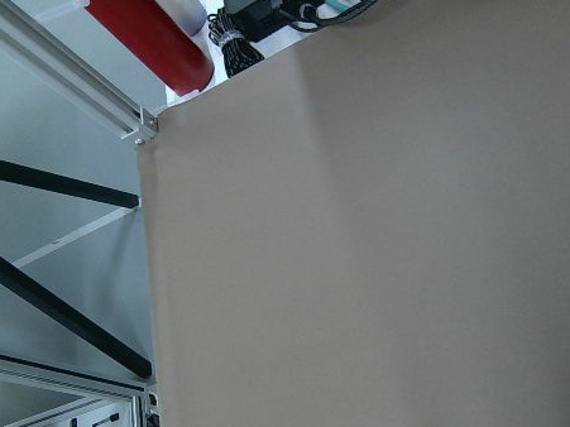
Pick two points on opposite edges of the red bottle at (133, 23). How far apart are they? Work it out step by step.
Physical size ≈ 5.8 cm
Edge pixels: (119, 39), (155, 1)
Size in pixels = √((155 − 119)² + (39 − 1)²) = 52 px
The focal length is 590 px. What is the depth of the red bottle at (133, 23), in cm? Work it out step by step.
Depth = focal length × physical size ÷ size in pixels = 590 × 5.8 ÷ 52 = 65.8 cm
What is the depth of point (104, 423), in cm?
158.1
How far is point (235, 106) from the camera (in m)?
0.625
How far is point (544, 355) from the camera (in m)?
0.414
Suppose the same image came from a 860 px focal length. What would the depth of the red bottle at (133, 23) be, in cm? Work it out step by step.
Depth = focal length × physical size ÷ size in pixels = 860 × 5.8 ÷ 52 = 95.9 cm
